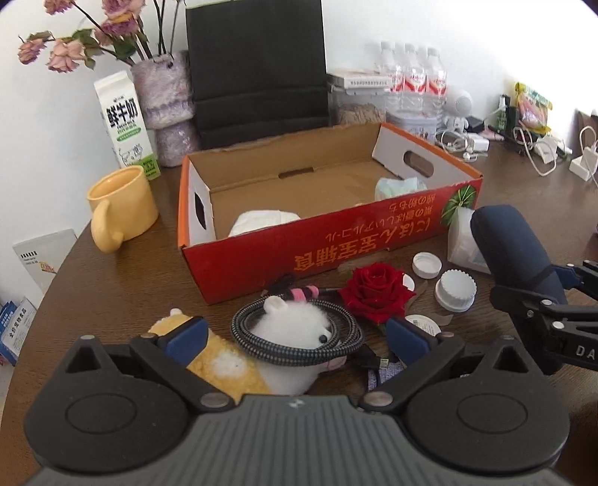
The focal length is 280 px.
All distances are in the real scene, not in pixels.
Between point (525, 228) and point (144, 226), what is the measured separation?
435 mm

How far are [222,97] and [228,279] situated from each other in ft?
1.303

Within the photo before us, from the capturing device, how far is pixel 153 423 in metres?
0.046

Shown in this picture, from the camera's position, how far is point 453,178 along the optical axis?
30.9cm

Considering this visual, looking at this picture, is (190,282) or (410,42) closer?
(190,282)

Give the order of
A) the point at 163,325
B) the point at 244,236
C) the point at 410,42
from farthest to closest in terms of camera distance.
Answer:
the point at 410,42 > the point at 244,236 > the point at 163,325

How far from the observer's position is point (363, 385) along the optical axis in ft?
0.591

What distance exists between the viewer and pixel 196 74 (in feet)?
1.387

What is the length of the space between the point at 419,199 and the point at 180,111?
1.502 ft

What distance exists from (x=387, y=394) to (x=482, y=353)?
43 mm

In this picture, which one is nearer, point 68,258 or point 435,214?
point 435,214

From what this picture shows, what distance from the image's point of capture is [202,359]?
0.478 feet

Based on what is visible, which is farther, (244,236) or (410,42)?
(410,42)

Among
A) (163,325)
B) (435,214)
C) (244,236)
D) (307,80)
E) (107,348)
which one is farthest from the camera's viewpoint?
(307,80)

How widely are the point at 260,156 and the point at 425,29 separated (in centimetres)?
53.7

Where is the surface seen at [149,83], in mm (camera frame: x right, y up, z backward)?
(-277, 311, -400)

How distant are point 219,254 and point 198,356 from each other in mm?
88

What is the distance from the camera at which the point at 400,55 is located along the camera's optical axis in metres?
0.496

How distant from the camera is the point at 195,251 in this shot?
203mm

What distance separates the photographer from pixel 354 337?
0.560 feet

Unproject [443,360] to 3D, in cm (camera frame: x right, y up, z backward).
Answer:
(4.6, -3.5, -7.4)

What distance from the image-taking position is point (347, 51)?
505 mm

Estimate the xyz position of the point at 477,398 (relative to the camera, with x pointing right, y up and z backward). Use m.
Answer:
(0.044, -0.036, -0.050)
